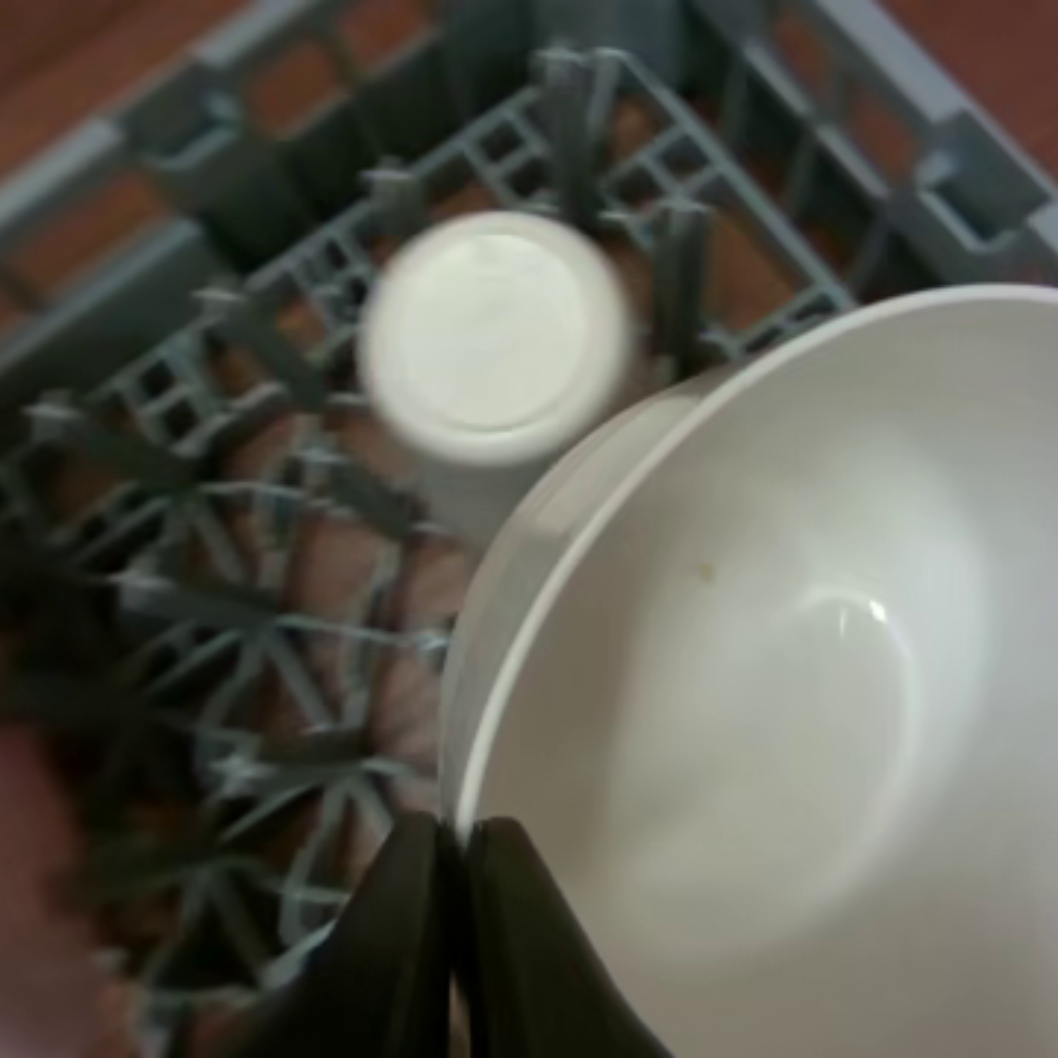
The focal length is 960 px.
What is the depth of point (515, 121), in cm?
32.1
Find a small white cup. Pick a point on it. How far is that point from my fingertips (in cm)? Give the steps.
Where the fingertips would meet: pixel (453, 875), depth ≈ 9.5 cm
Small white cup: pixel (501, 371), depth ≈ 20.1 cm
Forward = object depth − fingertip depth = 20.1 − 9.5 = 10.6 cm
Right of the fingertips ≈ 1.0 cm
Down from the fingertips ≈ -6.7 cm
Total distance = √(forward² + right² + down²) = √(10.6² + 1.0² + (-6.7)²) = 12.6 cm
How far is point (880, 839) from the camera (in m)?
0.150
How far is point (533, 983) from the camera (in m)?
0.062
